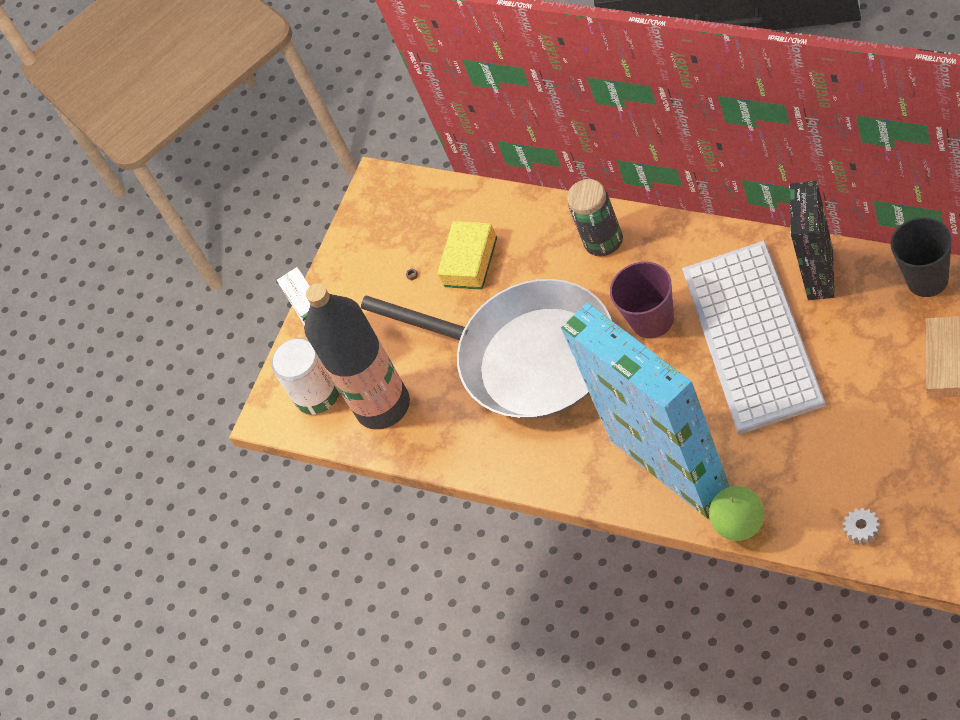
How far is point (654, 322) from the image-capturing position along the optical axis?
322.9 centimetres

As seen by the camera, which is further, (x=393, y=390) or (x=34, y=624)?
(x=34, y=624)

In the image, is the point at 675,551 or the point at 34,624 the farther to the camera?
the point at 34,624

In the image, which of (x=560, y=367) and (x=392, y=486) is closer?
(x=560, y=367)

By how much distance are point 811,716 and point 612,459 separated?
85.3 cm

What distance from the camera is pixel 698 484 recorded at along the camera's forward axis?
9.903ft

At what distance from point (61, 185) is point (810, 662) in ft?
6.732

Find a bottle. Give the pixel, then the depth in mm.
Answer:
(355,359), 3164 mm

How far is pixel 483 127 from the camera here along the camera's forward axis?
3791 millimetres

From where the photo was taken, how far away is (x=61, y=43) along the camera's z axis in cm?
447.5

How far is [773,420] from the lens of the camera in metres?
3.138

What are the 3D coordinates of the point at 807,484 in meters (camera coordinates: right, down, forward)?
(0.456, 0.173, 3.081)

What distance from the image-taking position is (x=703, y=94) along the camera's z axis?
3.462 meters

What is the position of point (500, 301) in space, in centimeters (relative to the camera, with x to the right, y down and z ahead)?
(3.1, -8.8, 334.1)

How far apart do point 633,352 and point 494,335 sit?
0.486 meters

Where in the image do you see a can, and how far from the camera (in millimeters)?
(304, 377), 3278 millimeters

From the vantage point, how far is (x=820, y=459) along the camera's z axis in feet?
10.159

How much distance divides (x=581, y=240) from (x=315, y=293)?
0.507 m

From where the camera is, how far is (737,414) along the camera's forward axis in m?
3.154
